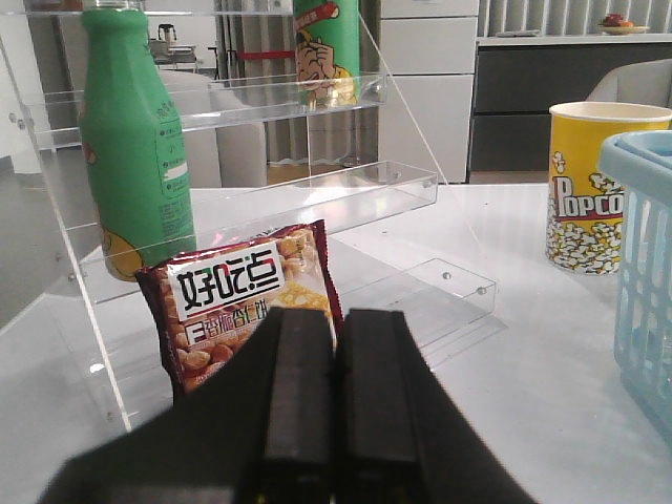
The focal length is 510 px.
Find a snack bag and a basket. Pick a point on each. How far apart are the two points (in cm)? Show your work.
Snack bag: at (208, 298), depth ≈ 34.1 cm
Basket: at (635, 158), depth ≈ 32.4 cm
Offset across the image ≈ 28.6 cm
Depth offset = 34.1 − 32.4 = 1.7 cm
Distance = √(offset across the image² + depth offset²) = √(28.6² + 1.7²) = 28.7 cm
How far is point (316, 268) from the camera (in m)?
0.39
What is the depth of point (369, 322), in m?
0.10
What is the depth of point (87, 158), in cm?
34.8
